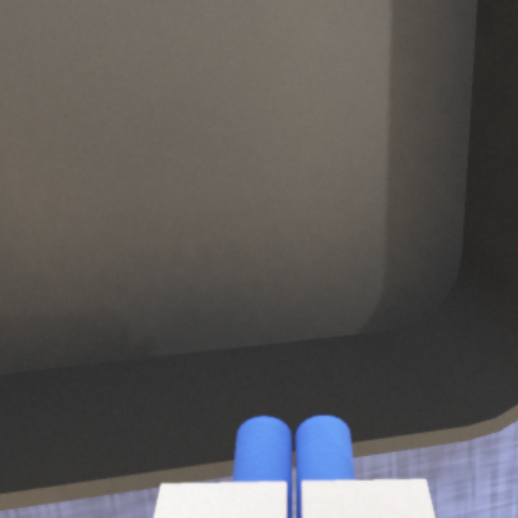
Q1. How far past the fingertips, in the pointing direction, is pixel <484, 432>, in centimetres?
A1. about 3.0 centimetres

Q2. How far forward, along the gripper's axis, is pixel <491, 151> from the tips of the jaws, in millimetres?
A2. about 90 millimetres

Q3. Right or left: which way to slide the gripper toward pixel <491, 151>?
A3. right

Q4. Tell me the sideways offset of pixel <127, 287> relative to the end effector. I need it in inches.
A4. left: 2.1 inches

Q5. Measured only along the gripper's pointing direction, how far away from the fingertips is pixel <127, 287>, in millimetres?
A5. about 77 millimetres

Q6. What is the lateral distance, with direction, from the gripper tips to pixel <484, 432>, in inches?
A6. right: 2.0 inches

